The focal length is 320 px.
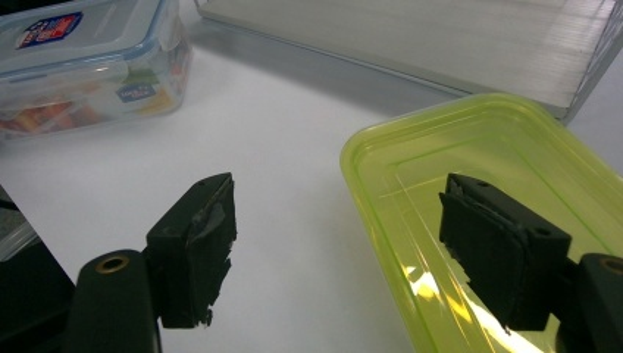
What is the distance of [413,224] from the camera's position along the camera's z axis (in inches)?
7.52

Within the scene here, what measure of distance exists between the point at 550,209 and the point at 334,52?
0.706 ft

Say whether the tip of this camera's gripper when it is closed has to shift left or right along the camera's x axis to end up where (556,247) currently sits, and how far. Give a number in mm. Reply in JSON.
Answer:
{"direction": "right", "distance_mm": 43}

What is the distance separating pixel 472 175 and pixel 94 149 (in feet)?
0.991

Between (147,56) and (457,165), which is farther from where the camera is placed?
(147,56)

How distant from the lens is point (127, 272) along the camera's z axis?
61mm

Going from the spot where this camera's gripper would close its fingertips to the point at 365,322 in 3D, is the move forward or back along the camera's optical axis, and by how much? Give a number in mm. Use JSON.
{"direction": "forward", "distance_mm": 53}

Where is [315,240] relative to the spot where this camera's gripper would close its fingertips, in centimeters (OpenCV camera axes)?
(-0.6, 3.3, 8.5)

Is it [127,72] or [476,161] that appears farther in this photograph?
[127,72]

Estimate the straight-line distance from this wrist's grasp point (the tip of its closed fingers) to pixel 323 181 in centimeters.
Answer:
11.1

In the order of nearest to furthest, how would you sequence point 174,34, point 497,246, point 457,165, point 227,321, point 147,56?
point 497,246, point 227,321, point 457,165, point 147,56, point 174,34

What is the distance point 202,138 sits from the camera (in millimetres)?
265

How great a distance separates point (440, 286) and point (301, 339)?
78 mm

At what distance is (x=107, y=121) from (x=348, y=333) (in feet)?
0.890

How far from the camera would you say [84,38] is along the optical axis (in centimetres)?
25.3

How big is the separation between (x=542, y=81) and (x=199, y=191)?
0.256 meters

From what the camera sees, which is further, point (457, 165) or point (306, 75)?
point (306, 75)

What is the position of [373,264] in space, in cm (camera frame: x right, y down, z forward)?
(3.6, 5.0, 18.3)

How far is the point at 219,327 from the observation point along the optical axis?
17.4 cm

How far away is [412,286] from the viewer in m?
0.169

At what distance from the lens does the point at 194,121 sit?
280mm

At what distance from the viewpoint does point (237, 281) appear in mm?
188

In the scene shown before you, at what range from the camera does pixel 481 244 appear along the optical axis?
0.083 m

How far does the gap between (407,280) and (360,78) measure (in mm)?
181

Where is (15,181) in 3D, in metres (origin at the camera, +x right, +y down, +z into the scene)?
(-0.247, 0.005, 0.265)

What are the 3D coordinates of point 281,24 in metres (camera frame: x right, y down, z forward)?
(-0.031, -0.159, 0.334)

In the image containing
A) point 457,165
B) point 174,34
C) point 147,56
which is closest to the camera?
point 457,165
